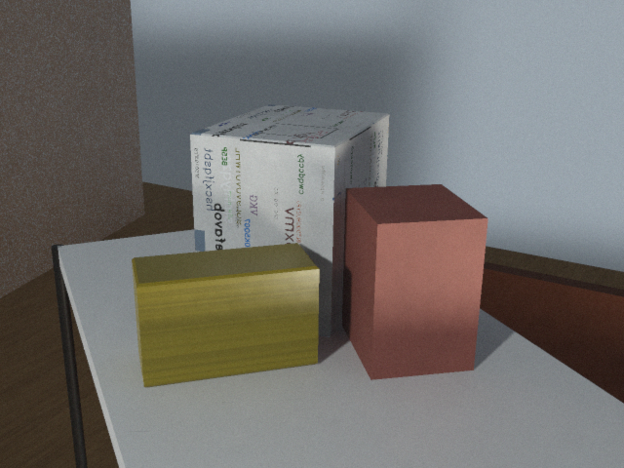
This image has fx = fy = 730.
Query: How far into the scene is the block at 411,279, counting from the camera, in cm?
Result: 31.7
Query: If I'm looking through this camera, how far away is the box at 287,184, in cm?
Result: 35.0
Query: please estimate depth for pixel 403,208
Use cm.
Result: 32.8
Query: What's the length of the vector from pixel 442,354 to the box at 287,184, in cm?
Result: 10.7
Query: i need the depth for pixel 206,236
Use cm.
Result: 37.6
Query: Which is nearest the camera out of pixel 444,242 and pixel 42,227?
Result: pixel 444,242
